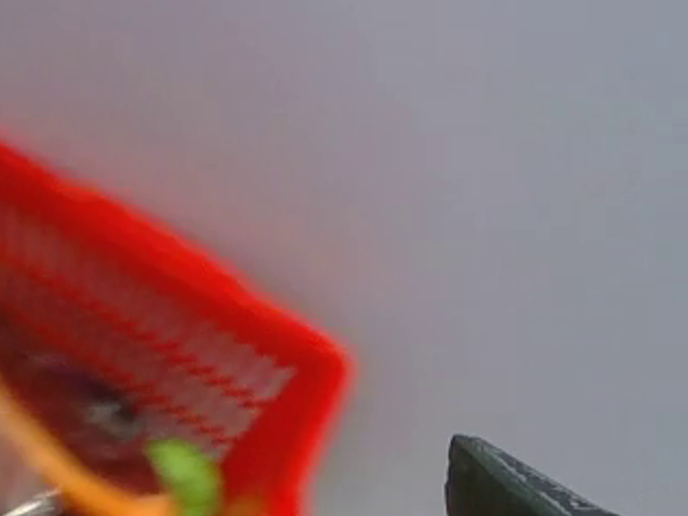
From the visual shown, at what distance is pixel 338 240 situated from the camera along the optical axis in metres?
0.55

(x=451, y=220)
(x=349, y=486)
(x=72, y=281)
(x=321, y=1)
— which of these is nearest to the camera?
(x=321, y=1)

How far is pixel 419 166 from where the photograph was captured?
0.51 m

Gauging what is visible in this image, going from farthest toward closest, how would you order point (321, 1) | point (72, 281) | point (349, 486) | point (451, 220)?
point (349, 486) > point (72, 281) > point (451, 220) > point (321, 1)

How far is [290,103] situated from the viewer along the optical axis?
504 mm

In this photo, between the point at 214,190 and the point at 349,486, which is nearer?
the point at 214,190

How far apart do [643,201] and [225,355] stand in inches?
11.02

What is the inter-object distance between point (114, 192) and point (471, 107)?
0.801ft

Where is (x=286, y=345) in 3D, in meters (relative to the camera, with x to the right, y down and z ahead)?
(-0.039, 0.058, 0.565)

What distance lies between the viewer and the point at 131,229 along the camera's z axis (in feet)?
1.83

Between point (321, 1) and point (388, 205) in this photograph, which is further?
point (388, 205)

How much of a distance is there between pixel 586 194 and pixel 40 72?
336 millimetres

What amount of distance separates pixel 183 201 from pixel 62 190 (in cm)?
8.1

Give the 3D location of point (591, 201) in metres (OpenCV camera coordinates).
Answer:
(0.134, -0.030, 0.495)

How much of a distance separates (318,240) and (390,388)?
0.438 ft

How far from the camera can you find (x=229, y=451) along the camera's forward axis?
0.61 meters

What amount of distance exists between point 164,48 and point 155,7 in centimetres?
2.4

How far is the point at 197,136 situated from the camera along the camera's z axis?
0.53 m

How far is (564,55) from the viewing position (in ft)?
1.48

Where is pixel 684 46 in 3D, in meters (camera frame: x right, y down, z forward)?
(0.159, -0.098, 0.437)

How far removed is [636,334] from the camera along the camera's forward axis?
537mm

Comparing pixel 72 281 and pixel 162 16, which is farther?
pixel 72 281

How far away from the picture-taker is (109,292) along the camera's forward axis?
1.907ft
